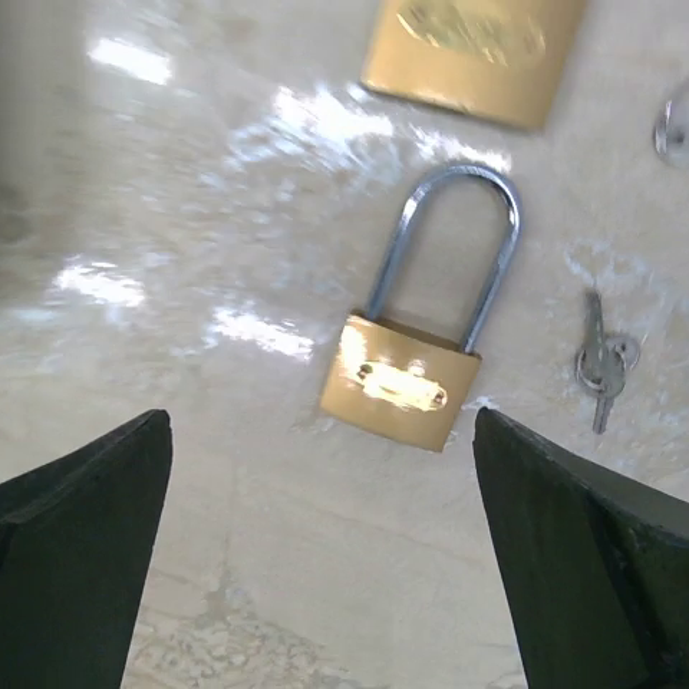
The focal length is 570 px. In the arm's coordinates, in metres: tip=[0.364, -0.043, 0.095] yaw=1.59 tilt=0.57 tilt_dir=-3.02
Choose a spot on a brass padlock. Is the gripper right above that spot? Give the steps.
Brass padlock: pixel (399, 381)
Spot straight below the gripper: (338, 335)
Gap right in the image: about 0.025 m
Gap up in the image: about -0.017 m
Image right, in the arm's axes = (cos(yaw), sin(yaw)) = (cos(1.59), sin(1.59)) = (-0.019, 1.000)
Image up, in the arm's axes = (-sin(yaw), cos(yaw)) = (-1.000, -0.019)
Move = gap right * image right + gap up * image up = 0.025 * (-0.019, 1.000) + (-0.017) * (-1.000, -0.019) = (0.017, 0.025) m
Goal = tip + move = (0.364, -0.043) + (0.017, 0.025) = (0.381, -0.018) m
Distance to move = sqrt(0.017^2 + 0.025^2) = 0.030 m
Lined up (within 0.02 m)? 0.030 >= 0.02, so no
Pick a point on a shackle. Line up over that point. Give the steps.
Shackle: pixel (445, 175)
Spot straight below the gripper: (338, 335)
Gap right in the image: about 0.041 m
Gap up in the image: about 0.062 m
Image right, in the arm's axes = (cos(yaw), sin(yaw)) = (cos(1.59), sin(1.59)) = (-0.019, 1.000)
Image up, in the arm's axes = (-sin(yaw), cos(yaw)) = (-1.000, -0.019)
Move = gap right * image right + gap up * image up = 0.041 * (-0.019, 1.000) + 0.062 * (-1.000, -0.019) = (-0.063, 0.040) m
Goal = tip + move = (0.364, -0.043) + (-0.063, 0.040) = (0.301, -0.003) m
Distance to move = sqrt((-0.063)^2 + 0.040^2) = 0.075 m
Already lined up (within 0.02 m)? 0.075 >= 0.02, so no
